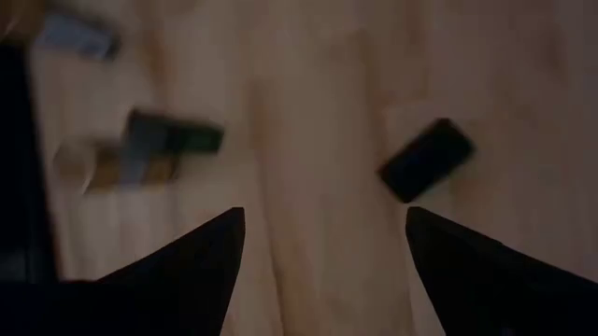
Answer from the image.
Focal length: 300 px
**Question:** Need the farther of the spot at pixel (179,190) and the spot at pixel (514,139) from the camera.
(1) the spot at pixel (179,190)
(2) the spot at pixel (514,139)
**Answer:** 1

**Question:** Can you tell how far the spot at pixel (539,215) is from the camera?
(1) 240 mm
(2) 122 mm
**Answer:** 1

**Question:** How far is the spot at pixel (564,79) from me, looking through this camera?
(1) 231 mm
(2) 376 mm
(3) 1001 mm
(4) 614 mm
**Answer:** 1

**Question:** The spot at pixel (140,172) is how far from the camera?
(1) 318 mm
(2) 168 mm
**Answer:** 1

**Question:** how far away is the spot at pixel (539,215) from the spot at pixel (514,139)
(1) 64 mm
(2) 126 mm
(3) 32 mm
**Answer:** 1

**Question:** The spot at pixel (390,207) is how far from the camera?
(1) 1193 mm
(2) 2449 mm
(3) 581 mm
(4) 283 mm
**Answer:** 4

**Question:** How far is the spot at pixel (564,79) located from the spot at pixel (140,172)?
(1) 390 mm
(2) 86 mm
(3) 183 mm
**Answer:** 1

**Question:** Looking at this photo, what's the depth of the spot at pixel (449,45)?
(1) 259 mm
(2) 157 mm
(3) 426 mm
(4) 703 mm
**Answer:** 1

